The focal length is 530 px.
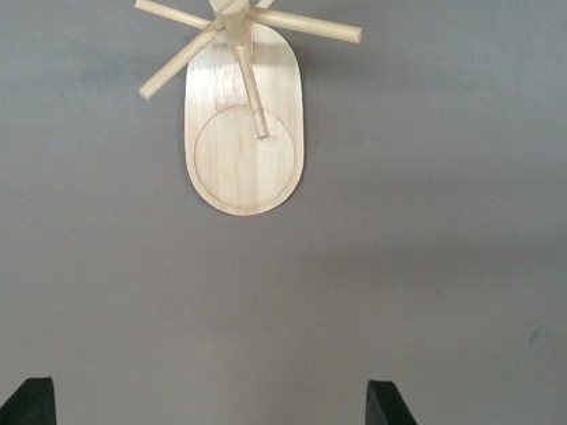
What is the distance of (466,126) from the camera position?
63.2cm

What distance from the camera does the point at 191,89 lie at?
599 mm

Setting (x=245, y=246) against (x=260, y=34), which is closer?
(x=260, y=34)

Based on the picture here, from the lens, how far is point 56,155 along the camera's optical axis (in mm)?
612

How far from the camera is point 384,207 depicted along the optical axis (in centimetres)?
64.3

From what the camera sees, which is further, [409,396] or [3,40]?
[409,396]

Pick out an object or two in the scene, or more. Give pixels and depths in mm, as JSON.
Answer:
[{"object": "rack", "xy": [242, 145], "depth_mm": 614}]

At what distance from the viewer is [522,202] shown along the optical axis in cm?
65.0

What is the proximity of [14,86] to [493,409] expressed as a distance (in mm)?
715

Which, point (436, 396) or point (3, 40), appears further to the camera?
point (436, 396)

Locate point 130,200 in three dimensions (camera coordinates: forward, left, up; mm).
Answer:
(626, 184, 15)

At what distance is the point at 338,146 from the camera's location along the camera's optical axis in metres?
0.628

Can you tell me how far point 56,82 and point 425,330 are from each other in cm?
53.7

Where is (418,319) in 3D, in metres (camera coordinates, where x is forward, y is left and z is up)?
(0.670, -0.167, -0.132)

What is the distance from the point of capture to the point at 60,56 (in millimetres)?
593

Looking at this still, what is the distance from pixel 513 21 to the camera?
24.16 inches

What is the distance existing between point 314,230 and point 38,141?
34.6 cm

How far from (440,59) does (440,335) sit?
1.093 feet
